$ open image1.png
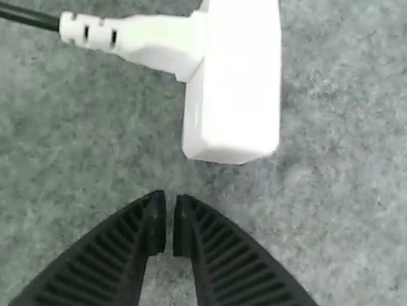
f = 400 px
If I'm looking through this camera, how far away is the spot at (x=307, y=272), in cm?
13.6 cm.

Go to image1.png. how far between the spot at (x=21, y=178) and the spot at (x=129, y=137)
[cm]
3.4 cm.

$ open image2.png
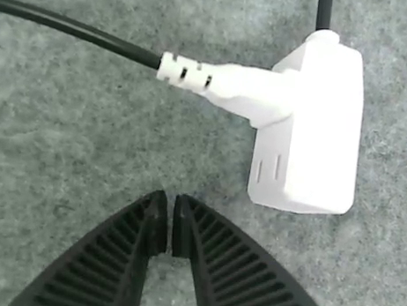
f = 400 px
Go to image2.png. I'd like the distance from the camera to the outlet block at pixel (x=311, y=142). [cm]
11.2 cm.

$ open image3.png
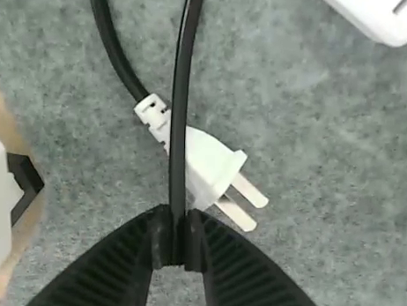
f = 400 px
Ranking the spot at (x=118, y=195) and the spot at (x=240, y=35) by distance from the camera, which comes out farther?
The spot at (x=118, y=195).

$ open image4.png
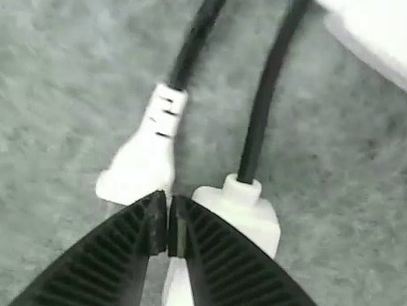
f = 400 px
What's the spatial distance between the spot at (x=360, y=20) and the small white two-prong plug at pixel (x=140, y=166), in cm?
8.7 cm.

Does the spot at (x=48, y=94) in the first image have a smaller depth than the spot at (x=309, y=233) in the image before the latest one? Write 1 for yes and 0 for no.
1

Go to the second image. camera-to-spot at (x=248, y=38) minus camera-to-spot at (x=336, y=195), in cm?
2.7 cm.

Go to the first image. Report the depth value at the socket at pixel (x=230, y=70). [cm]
10.5 cm.

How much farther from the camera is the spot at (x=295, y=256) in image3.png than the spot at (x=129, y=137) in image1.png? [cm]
5.2 cm.

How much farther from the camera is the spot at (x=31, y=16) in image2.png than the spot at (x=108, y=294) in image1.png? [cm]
2.9 cm.

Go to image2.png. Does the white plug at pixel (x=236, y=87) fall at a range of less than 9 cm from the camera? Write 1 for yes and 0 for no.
0

